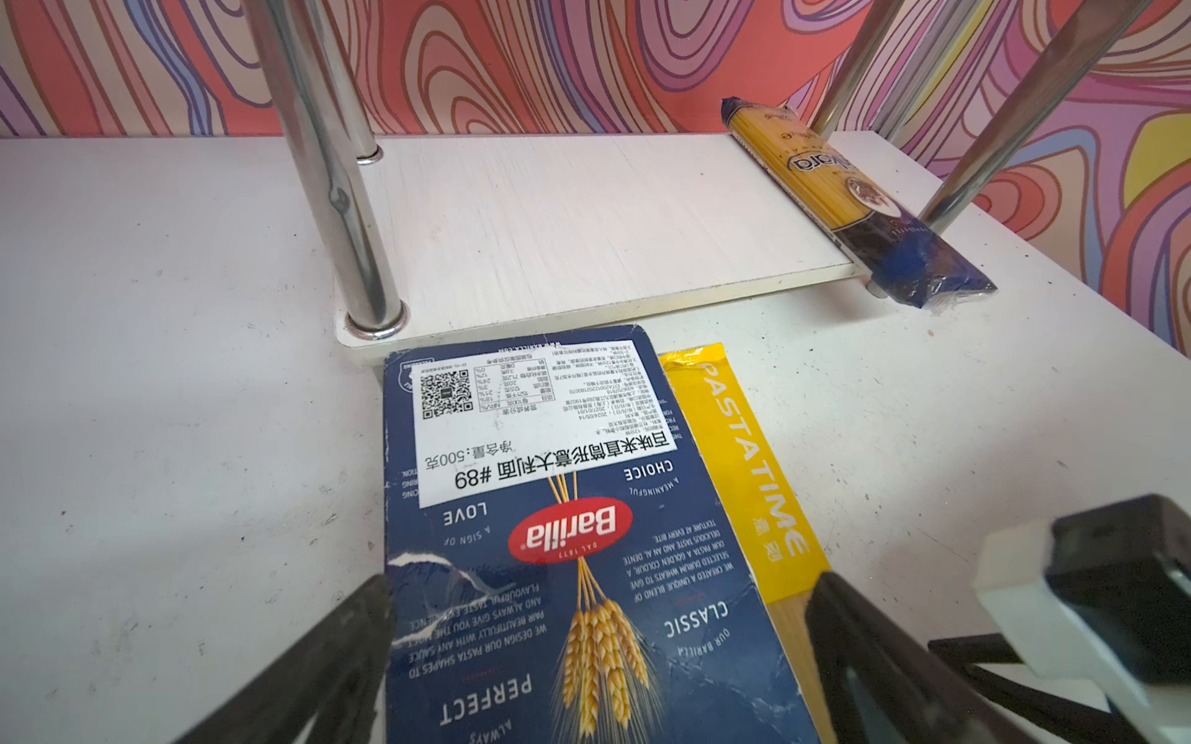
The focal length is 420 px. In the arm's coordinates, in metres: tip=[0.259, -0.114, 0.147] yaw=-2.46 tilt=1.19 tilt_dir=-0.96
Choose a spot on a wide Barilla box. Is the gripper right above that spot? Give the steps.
Wide Barilla box: at (585, 621)
Spot straight below the gripper: (563, 652)
Error right in the picture ~ 0.008 m
Error up in the picture ~ 0.009 m
Picture right, in the arm's axes = (cos(yaw), sin(yaw)) = (cos(-2.46), sin(-2.46)) = (-0.777, -0.630)
Picture up, in the arm's axes = (-sin(yaw), cos(yaw)) = (0.630, -0.777)
Move = error right * picture right + error up * picture up = 0.008 * (-0.777, -0.630) + 0.009 * (0.630, -0.777) = (-0.001, -0.012) m
New position = tip + move = (0.259, -0.114) + (-0.001, -0.012) = (0.258, -0.126) m
Distance to move = sqrt((-0.001)**2 + (-0.012)**2) = 0.012 m
Lined up (within 0.02 m)? 0.012 < 0.02, so yes
